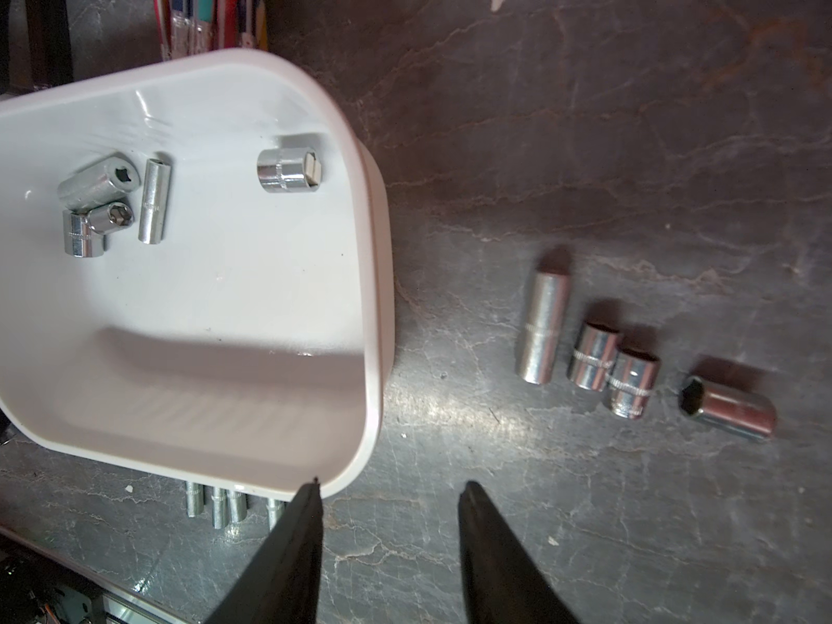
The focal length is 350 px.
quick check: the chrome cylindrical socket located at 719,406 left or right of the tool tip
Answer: right
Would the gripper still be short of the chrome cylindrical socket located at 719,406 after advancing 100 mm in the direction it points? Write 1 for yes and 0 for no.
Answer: 0
